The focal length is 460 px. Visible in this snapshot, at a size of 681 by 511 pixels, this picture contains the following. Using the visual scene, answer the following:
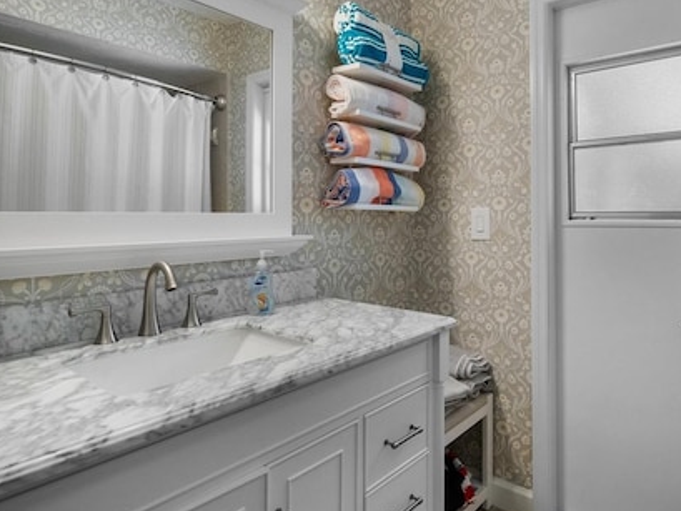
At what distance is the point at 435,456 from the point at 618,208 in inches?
44.4

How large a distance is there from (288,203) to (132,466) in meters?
1.03

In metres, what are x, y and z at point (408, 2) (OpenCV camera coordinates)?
(0.34, -1.26, 2.17)

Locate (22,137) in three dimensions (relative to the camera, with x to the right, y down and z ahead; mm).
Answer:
(-742, -288, 1201)

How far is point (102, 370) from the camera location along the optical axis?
1.20 m

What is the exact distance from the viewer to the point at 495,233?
1938 mm

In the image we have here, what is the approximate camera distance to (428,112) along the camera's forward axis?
2.13 meters

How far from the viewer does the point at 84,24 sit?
126 cm

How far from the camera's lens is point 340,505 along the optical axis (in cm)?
118

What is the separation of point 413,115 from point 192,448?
1511mm

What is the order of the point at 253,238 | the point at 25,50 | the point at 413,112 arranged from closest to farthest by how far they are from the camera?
the point at 25,50
the point at 253,238
the point at 413,112

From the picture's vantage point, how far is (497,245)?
1.94 metres

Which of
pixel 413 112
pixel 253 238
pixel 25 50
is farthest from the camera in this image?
pixel 413 112

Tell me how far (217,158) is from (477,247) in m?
1.15

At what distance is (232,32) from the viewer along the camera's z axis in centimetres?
152

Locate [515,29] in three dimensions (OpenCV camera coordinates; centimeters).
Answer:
(74, -96, 180)

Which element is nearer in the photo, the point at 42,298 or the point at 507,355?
the point at 42,298

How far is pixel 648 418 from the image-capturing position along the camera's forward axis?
1.62 metres

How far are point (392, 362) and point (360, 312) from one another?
328mm

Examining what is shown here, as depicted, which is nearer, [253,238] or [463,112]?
[253,238]

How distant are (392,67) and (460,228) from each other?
2.53ft

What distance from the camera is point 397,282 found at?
2.19 metres

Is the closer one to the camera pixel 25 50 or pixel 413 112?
pixel 25 50
